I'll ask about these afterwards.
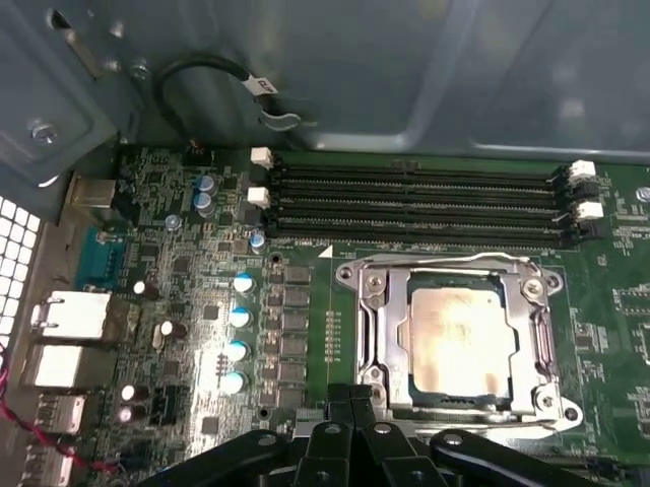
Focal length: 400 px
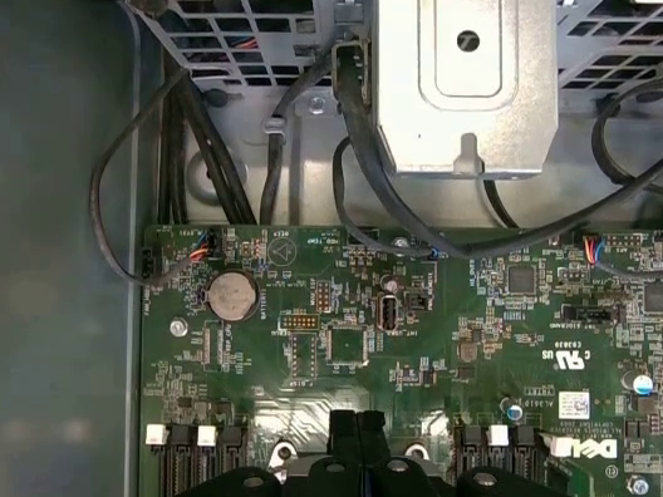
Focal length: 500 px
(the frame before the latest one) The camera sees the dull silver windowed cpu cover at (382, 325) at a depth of 6.7 inches.
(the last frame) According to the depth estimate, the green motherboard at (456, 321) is 8.4 inches from the camera.
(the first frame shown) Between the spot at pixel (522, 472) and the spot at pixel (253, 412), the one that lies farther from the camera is the spot at pixel (253, 412).
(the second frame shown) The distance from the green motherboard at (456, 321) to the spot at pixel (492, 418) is 1.7 inches.
